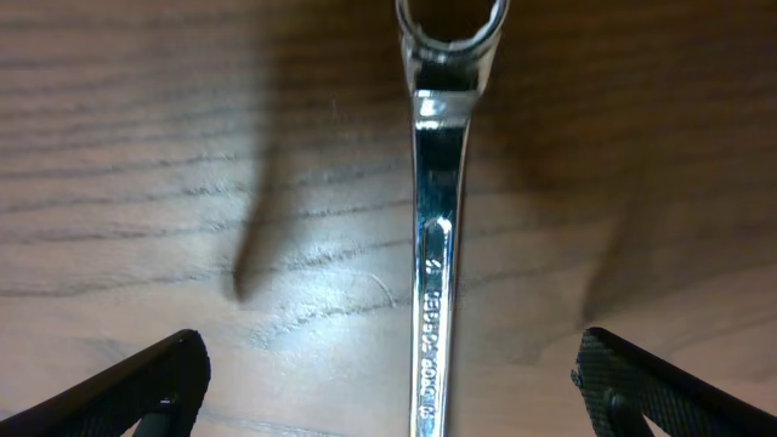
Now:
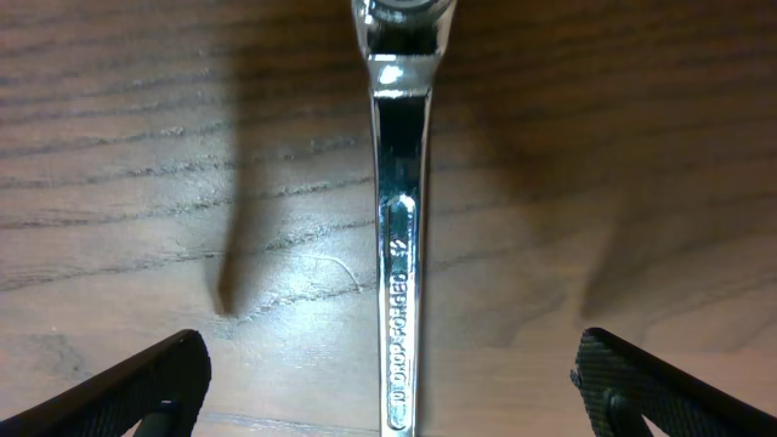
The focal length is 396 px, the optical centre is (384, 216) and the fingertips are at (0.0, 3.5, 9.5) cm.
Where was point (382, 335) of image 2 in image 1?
[415, 349]
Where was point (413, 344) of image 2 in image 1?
[444, 359]
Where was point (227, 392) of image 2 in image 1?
[260, 400]
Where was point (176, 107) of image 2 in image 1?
[231, 133]
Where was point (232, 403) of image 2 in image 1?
[264, 411]
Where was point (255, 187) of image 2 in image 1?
[299, 207]
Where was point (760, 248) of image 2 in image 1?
out of view
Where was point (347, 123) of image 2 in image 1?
[388, 150]
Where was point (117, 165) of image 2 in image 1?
[175, 185]
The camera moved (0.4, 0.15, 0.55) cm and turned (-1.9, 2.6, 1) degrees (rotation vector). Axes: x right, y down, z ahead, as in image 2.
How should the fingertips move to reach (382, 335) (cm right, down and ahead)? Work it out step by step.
In image 1: (415, 349)
Lens distortion: small
Without the rotation = (415, 349) rotated by (1.9, -2.6, -1) degrees = (399, 334)
Disparity in x = 399 - 382 = 17 px
Pixels from centre = 399 - 384 = 15 px
Depth = (focal length * move right - pixels from centre * move ahead) / disparity = (396 * 0.4 - 15 * 0.55) / 17 = (158.4 - 8.25) / 17 = 150.15 / 17 = 8.8 cm
Right of the camera = (x - centre x) * depth / focal length = (382 - 384) * 8.8 / 396 = 0.0 cm
Down from the camera = (y - centre y) * depth / focal length = (335 - 216) * 8.8 / 396 = 2.6 cm
Offset = (right, down, depth) - fingertips = (0.0, 2.6, 8.8) - (0.0, 3.5, 9.5) = (0.0, -0.9, -0.7) cm
If I closed now, would that point be between the fingertips? maybe
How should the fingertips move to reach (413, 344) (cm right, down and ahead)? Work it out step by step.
In image 1: (444, 359)
Lens distortion: small
Without the rotation = (444, 359) rotated by (1.9, -2.6, -1) degrees = (427, 343)
Disparity in x = 427 - 413 = 14 px
Pixels from centre = 427 - 384 = 43 px
Depth = (focal length * move right - pixels from centre * move ahead) / disparity = (396 * 0.4 - 43 * 0.55) / 14 = (158.4 - 23.65) / 14 = 134.75 / 14 = 9.6 cm
Right of the camera = (x - centre x) * depth / focal length = (413 - 384) * 9.6 / 396 = 0.7 cm
Down from the camera = (y - centre y) * depth / focal length = (344 - 216) * 9.6 / 396 = 3.1 cm
Offset = (right, down, depth) - fingertips = (0.7, 3.1, 9.6) - (0.0, 3.5, 9.5) = (0.7, -0.4, 0.1) cm
If I closed now, would that point be between the fingertips? yes
